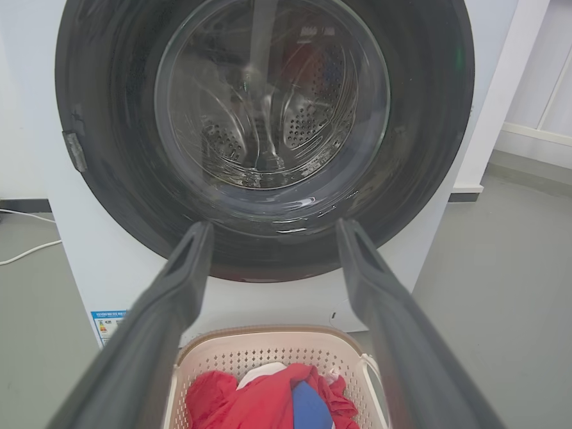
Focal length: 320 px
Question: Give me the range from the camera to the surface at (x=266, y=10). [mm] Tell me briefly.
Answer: The depth is 357 mm.

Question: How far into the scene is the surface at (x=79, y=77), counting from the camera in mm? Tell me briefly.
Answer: It's roughly 327 mm from the lens.

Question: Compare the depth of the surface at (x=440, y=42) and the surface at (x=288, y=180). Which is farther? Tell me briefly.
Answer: I'd go with the surface at (x=288, y=180).

